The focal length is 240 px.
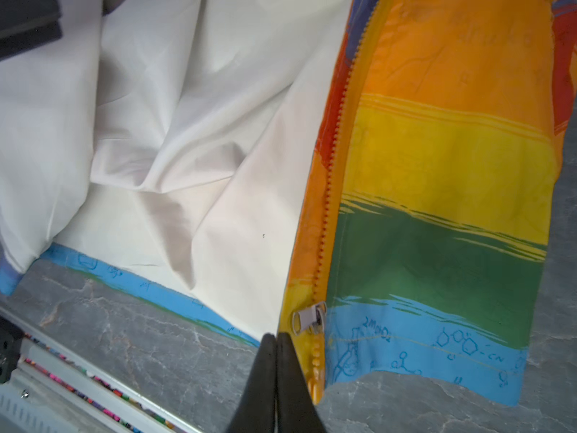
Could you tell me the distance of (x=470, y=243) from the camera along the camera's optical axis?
0.165 metres

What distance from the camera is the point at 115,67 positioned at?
0.187 metres

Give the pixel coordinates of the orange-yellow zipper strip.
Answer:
(331, 179)

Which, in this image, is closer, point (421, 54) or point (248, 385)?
point (248, 385)

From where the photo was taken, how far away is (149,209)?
22.0cm

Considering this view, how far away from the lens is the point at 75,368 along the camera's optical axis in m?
0.279

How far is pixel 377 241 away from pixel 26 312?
16.04 inches

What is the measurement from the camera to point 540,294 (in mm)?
196

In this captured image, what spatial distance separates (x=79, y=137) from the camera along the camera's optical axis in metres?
0.194

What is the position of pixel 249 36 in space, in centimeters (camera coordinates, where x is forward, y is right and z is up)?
(20.5, -3.5, 14.7)

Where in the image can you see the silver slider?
(311,316)

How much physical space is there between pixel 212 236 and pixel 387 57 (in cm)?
18.0

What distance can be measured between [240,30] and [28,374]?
17.73 inches

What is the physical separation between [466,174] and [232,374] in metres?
0.254

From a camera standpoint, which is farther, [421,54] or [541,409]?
[541,409]

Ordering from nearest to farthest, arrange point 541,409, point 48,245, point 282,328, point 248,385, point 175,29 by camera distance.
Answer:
point 248,385
point 282,328
point 175,29
point 541,409
point 48,245

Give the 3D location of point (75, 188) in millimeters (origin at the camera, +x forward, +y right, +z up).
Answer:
(211, -196, 24)

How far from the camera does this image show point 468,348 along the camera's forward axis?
0.169 m

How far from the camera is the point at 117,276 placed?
25.2cm
